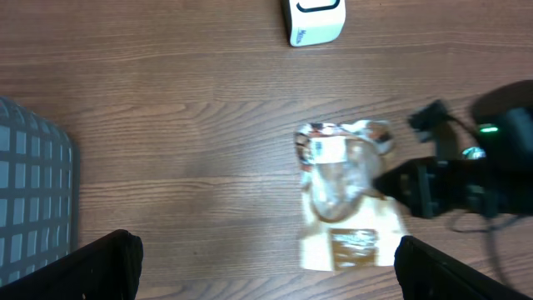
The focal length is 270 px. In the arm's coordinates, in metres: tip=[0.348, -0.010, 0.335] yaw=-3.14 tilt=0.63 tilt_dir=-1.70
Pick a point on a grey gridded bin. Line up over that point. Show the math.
Grey gridded bin: pixel (34, 192)
Where the gripper would land: (247, 206)
Offset right in the picture: about -0.246 m
Offset up in the picture: about 0.018 m
Picture right, in the arm's axes = (cos(yaw), sin(yaw)) = (cos(-3.14), sin(-3.14)) = (-1.000, -0.002)
Picture up, in the arm's axes = (-sin(yaw), cos(yaw)) = (0.002, -1.000)
Move = offset right * picture right + offset up * picture up = -0.246 * (-1.000, -0.002) + 0.018 * (0.002, -1.000) = (0.246, -0.018) m
Goal = tip + move = (0.348, -0.010) + (0.246, -0.018) = (0.594, -0.028) m
Length of the move = sqrt(0.246^2 + (-0.018)^2) = 0.247 m
Lined up to begin with (within 0.02 m)? 0.247 >= 0.02, so no
